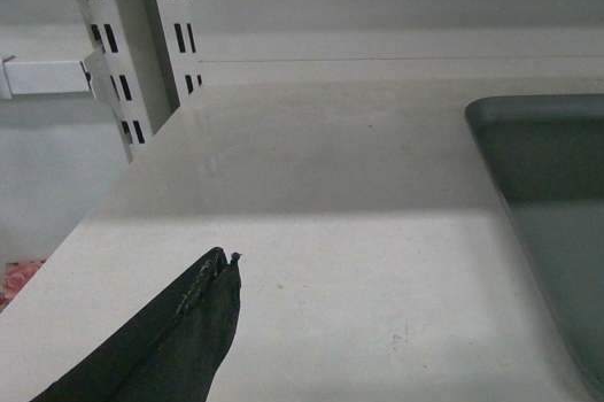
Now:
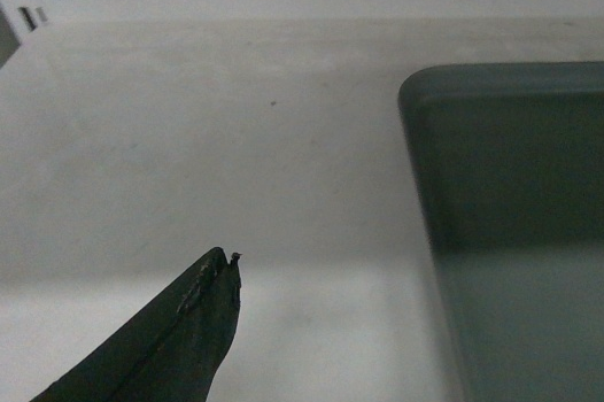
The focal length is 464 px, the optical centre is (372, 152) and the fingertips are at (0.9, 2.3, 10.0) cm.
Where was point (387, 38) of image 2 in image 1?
[451, 90]
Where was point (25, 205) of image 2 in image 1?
[207, 177]
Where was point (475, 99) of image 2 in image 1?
[523, 120]
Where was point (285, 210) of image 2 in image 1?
[386, 183]
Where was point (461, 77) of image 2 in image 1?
[511, 103]
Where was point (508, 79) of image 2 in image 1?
[547, 106]
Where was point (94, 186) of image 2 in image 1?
[250, 168]
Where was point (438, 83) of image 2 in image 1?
[493, 108]
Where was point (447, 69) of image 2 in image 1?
[499, 99]
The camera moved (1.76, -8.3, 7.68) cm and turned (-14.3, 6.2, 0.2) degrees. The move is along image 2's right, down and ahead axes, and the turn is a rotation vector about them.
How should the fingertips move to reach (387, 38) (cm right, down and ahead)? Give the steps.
Match in image 1: (451, 90)
Lens distortion: small
Without the rotation = (451, 90) rotated by (14.3, -6.2, -0.2) degrees = (403, -33)
Parallax in y = -33 - 38 = -71 px
Pixels from centre = -33 - 152 = -185 px
Depth = (focal length × move down - pixels from centre × move ahead) / parallax = (464 × (-8.3) - (-185) × 7.68) / (-71) = (-3851.2 - (-1420.8)) / (-71) = -2430.4 / (-71) = 34.2 cm
Right of the camera = (x - centre x) × depth / focal length = (387 - 372) × 34.2 / 464 = 1.1 cm
Down from the camera = (y - centre y) × depth / focal length = (38 - 152) × 34.2 / 464 = -8.4 cm
From the fingertips = (right, down, depth) - fingertips = (1.1, -8.4, 34.2) - (0.9, 2.3, 10.0) = (0.2, -10.7, 24.2) cm
Between the fingers? no
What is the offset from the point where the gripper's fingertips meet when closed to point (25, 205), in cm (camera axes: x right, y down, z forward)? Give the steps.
Match in image 1: (207, 177)
Lens distortion: small
Without the rotation = (207, 177) rotated by (14.3, -6.2, -0.2) degrees = (144, 59)
Parallax in y = 59 - 205 = -146 px
Pixels from centre = 59 - 152 = -93 px
Depth = (focal length × move down - pixels from centre × move ahead) / parallax = (464 × (-8.3) - (-93) × 7.68) / (-146) = (-3851.2 - (-714.24)) / (-146) = -3136.96 / (-146) = 21.5 cm
Right of the camera = (x - centre x) × depth / focal length = (25 - 372) × 21.5 / 464 = -16.1 cm
Down from the camera = (y - centre y) × depth / focal length = (205 - 152) × 21.5 / 464 = 2.5 cm
From the fingertips = (right, down, depth) - fingertips = (-16.1, 2.5, 21.5) - (0.9, 2.3, 10.0) = (-17.0, 0.2, 11.5) cm
Between the fingers? no
